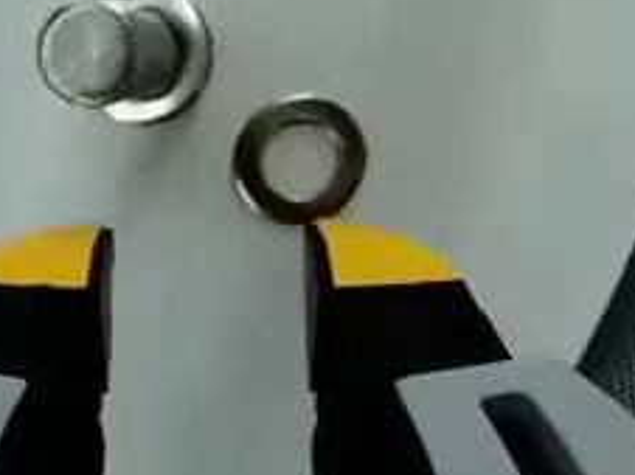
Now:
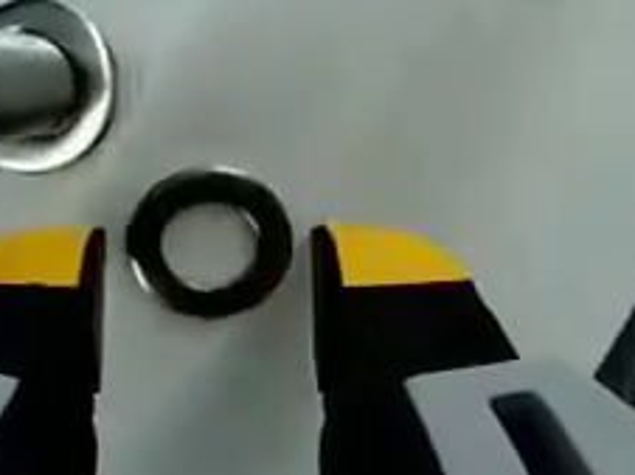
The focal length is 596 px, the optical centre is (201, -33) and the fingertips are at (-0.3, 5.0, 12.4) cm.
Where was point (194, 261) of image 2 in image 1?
[288, 176]
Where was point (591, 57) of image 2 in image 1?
out of view
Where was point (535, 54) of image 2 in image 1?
out of view
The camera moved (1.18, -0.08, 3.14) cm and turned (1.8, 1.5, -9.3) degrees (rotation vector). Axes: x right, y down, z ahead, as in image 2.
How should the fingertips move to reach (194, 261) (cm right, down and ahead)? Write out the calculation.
Match in image 1: (288, 176)
Lens distortion: too large to triangulate
Estimated depth ≈ 12.3 cm
Right of the camera ≈ -0.2 cm
Down from the camera ≈ 6.6 cm
Offset = (right, down, depth) - fingertips = (-0.2, 6.6, 12.3) - (-0.3, 5.0, 12.4) = (0.1, 1.6, -0.1) cm
Between the fingers? maybe
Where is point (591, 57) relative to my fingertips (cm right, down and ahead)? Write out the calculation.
Match in image 1: out of view, so can't triangulate
Estimated depth ≈ 12.9 cm
Right of the camera ≈ 10.1 cm
Down from the camera ≈ 2.3 cm
Offset = (right, down, depth) - fingertips = (10.1, 2.3, 12.9) - (-0.3, 5.0, 12.4) = (10.4, -2.7, 0.5) cm
Between the fingers? no
